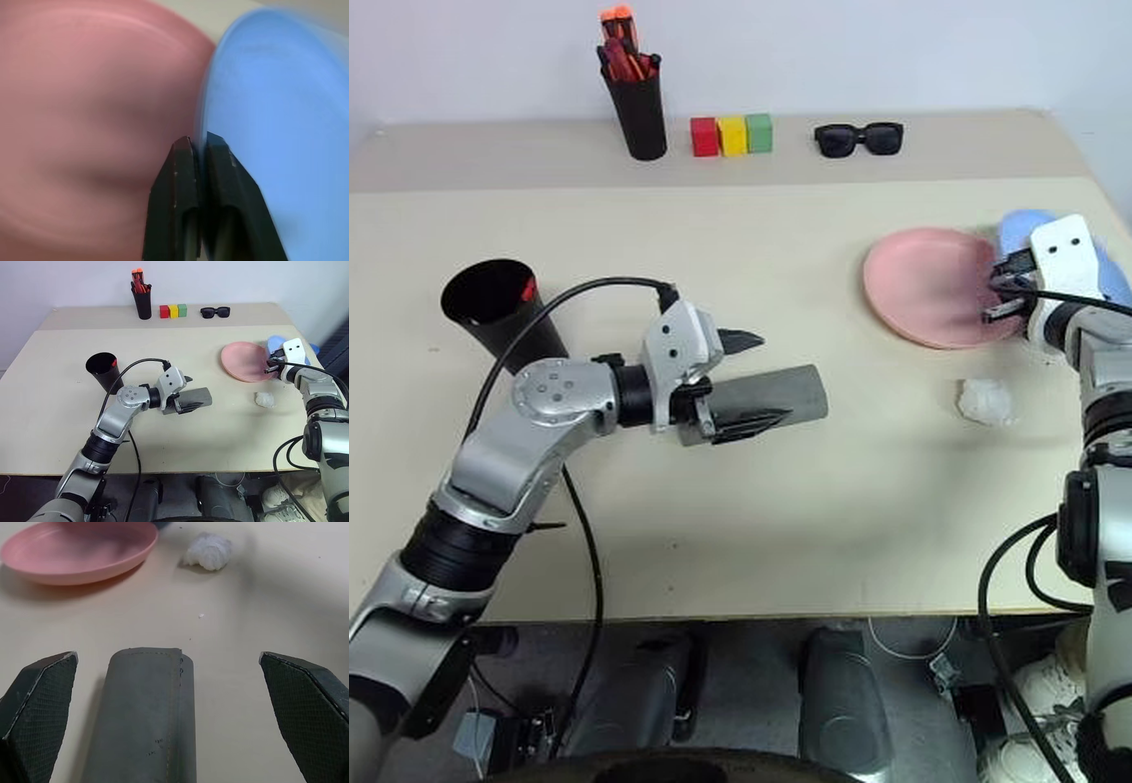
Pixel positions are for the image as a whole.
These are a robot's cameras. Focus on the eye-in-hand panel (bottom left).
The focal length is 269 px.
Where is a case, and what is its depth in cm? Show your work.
Location: (148, 724)
Opposite edges: (95, 722), (194, 722)
Apparent span = 194 - 95 = 99 px
Real span ≈ 6.1 cm
Distance = focal length · real span / apparent span = 269 · 6.1 / 99 = 16.6 cm
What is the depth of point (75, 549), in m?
0.370
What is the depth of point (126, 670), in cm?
19.2
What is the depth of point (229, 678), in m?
0.199
